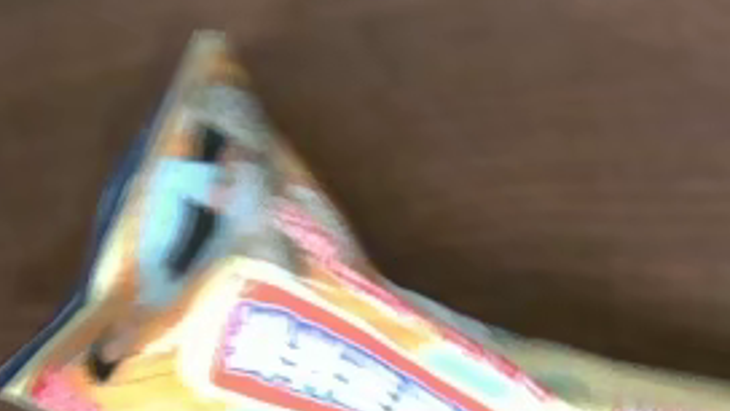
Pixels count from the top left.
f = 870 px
does pixel <677, 124> exceed 10 cm in distance from the camera
Answer yes or no.
yes
Please compute the straight-line distance between pixel <202, 116> and pixel <114, 240>. Measure in centimeters.
4.5
How far does the camera sit from pixel <202, 116> (centimeters)?
25.4
How far is pixel <551, 159> from where the picture was taken (centimeters)?
26.6
For this image, determine the depth of pixel <240, 377>. Measure in centimeters.
22.1
camera to pixel <44, 119> distance pls
Measure in centimeters.
32.4
Give me the depth of pixel <65, 216>. Measure in centimeters.
32.0
